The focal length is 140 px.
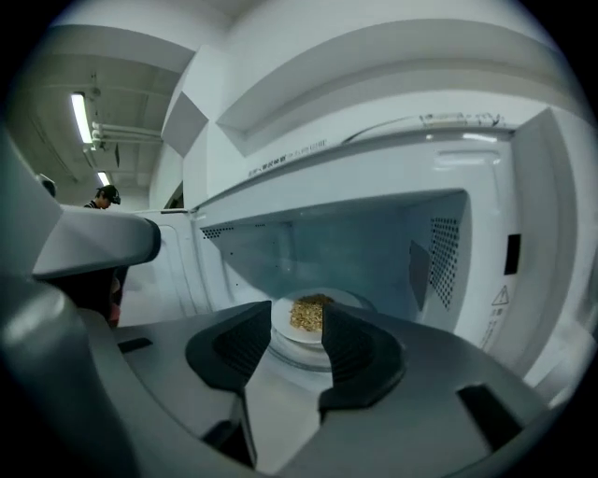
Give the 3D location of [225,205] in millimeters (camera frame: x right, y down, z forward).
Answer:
(-81, -34, 144)

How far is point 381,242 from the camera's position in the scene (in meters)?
0.29

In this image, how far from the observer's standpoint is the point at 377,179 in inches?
2.75

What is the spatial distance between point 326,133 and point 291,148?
0.14 metres

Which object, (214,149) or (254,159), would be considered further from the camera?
(254,159)

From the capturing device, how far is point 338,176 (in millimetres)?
81

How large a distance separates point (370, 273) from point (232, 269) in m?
0.30

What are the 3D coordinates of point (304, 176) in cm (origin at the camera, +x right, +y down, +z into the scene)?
(0.3, -4.1, 9.3)

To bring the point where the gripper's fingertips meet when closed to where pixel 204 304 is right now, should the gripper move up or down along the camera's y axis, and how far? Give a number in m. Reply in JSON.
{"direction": "down", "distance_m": 0.061}

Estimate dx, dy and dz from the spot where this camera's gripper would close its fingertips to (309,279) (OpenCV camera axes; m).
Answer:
(0.038, 0.075, 0.297)

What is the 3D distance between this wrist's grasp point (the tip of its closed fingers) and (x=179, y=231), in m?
0.19

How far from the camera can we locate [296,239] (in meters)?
0.41

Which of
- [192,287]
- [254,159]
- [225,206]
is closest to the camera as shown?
[225,206]

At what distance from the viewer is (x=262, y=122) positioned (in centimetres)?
54.8

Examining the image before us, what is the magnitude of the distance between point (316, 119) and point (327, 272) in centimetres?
52.1

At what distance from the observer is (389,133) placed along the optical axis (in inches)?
2.50

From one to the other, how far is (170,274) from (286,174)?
21.0 cm

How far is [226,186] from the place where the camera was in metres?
0.56

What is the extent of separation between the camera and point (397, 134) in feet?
0.20

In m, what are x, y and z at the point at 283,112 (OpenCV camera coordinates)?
(-0.066, -0.525, 0.481)

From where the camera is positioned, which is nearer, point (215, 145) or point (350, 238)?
point (350, 238)

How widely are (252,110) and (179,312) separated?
73.3 cm

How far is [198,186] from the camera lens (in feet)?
1.79

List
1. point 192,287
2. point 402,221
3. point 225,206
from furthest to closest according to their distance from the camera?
point 402,221
point 192,287
point 225,206

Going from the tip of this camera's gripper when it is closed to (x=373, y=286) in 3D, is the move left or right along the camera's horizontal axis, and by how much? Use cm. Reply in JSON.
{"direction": "right", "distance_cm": 18.6}

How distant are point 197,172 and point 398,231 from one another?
2.614 ft

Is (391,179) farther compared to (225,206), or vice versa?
(225,206)
